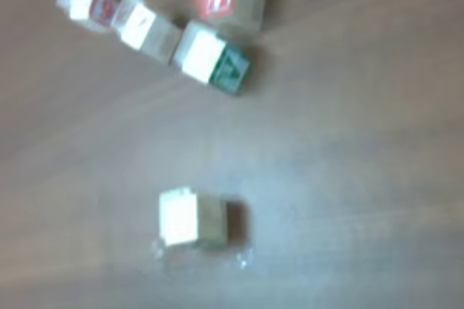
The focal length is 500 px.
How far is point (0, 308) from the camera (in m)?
0.486
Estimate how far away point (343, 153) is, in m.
0.292
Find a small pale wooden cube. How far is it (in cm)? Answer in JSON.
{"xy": [193, 225], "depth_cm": 31.2}
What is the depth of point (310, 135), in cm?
30.7
